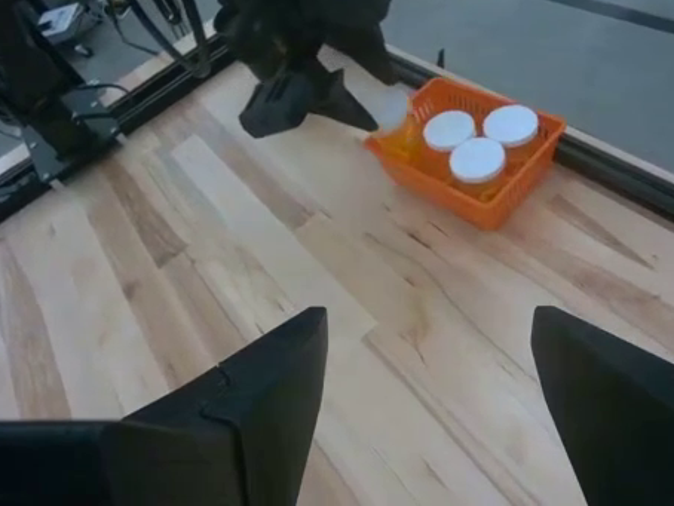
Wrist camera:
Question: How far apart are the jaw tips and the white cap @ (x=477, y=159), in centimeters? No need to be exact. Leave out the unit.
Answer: 30

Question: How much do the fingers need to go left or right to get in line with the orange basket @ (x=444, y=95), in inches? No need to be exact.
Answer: 2 right

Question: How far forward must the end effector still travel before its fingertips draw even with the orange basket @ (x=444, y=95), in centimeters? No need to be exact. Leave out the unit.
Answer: 41

